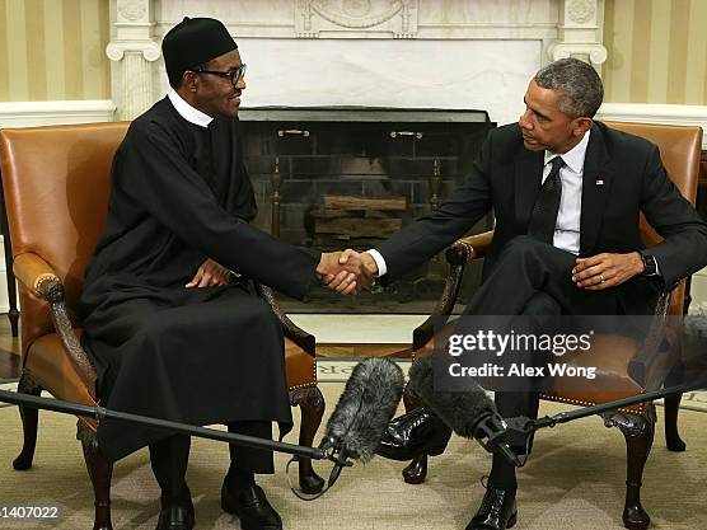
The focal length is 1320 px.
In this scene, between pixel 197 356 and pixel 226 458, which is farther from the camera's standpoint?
pixel 226 458

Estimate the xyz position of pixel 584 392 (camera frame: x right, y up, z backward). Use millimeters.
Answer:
(649, -358, -3710)

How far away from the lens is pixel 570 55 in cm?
630

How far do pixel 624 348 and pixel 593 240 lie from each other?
34 cm

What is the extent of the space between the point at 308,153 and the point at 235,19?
28.8 inches

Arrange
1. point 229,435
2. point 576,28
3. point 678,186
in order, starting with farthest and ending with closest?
point 576,28 > point 678,186 > point 229,435

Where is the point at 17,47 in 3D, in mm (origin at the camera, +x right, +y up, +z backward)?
(-1596, 1032, -6278)

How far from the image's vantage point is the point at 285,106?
21.2 ft

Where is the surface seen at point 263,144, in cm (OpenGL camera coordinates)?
(-44, 59, -643)

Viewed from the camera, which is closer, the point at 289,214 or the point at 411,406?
the point at 411,406

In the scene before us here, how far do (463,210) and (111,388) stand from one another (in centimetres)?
122

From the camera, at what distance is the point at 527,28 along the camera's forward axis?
21.1ft

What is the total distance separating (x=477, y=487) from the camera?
402cm

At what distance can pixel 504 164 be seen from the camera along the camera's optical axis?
397 centimetres

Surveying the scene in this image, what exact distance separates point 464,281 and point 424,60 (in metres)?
1.13

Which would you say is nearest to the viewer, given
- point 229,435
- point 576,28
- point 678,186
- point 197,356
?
point 229,435

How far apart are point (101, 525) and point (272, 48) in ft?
11.2

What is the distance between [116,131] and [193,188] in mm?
546

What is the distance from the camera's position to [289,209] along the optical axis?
653 cm

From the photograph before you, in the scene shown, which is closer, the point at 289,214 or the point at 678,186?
the point at 678,186

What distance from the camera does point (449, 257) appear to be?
163 inches

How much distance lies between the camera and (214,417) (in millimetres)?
3536

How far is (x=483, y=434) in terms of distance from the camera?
3.01 metres
